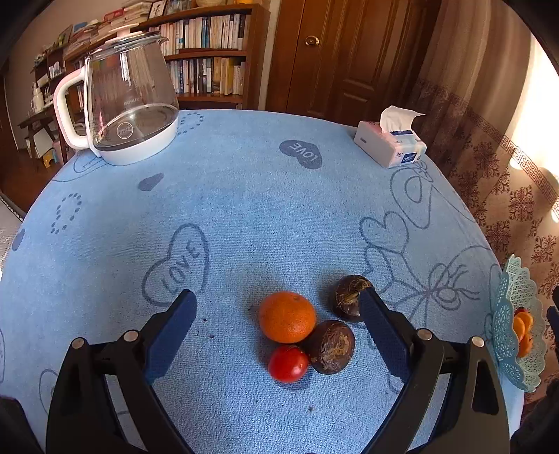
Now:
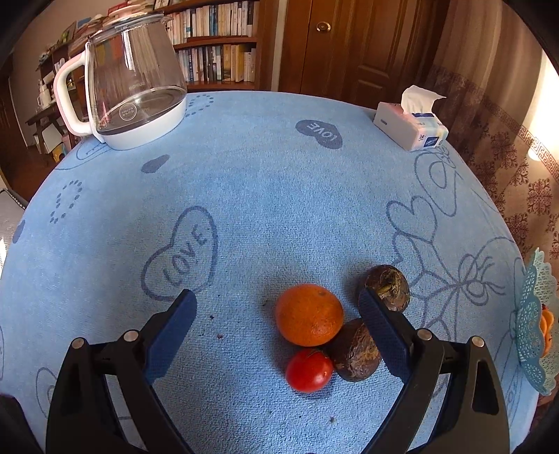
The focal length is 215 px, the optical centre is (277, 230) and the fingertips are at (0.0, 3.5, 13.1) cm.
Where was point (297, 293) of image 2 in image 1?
[275, 298]
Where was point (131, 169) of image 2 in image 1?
[128, 185]
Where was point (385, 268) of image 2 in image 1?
[354, 278]
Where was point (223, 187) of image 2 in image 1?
[212, 206]
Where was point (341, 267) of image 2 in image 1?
[316, 277]
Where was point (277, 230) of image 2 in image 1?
[260, 245]
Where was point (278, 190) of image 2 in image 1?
[261, 210]
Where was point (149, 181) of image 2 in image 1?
[145, 198]
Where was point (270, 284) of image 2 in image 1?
[254, 291]
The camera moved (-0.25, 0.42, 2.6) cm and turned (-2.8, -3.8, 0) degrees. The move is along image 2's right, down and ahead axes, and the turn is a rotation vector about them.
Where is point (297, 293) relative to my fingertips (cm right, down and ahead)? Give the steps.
Same point in image 1: (275, 298)
Lens distortion: small
Corrected for the turn = (275, 298) rotated by (2.8, 3.8, 0) degrees = (289, 287)
Disparity in x = 289 - 297 = -8 px, too small to triangulate
Depth by eye: about 11.6 cm
Right of the camera = (x - centre x) * depth / focal length = (297 - 277) * 11.6 / 215 = 1.1 cm
Down from the camera = (y - centre y) * depth / focal length = (293 - 230) * 11.6 / 215 = 3.4 cm
Offset = (right, down, depth) - fingertips = (1.1, 3.4, 11.6) - (0.0, 3.5, 13.1) = (1.1, -0.1, -1.5) cm
Would closing now pinch that exact spot? yes
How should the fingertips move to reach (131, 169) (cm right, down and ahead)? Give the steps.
Same point in image 1: (128, 185)
Lens distortion: too large to triangulate
Depth by eye: about 19.9 cm
Right of the camera: about -16.8 cm
Down from the camera: about -7.0 cm
Offset = (right, down, depth) - fingertips = (-16.8, -7.0, 19.9) - (0.0, 3.5, 13.1) = (-16.8, -10.5, 6.8) cm
Would closing now pinch that exact spot? no
